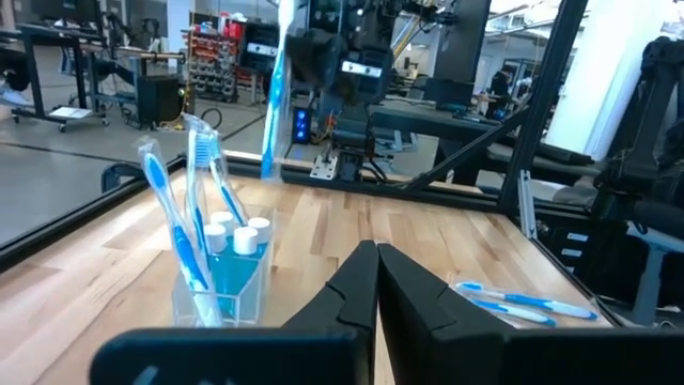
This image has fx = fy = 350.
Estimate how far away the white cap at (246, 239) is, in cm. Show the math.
Physical span ≈ 2.7 cm
Edge pixels: (246, 227), (246, 255)
Span in pixels = 255 - 227 = 28 px
Distance = focal length * physical span / span in pixels = 350 * 2.7 / 28 = 33.8 cm
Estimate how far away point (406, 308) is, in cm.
7.1
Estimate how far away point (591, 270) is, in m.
0.83
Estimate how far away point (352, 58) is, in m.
0.39
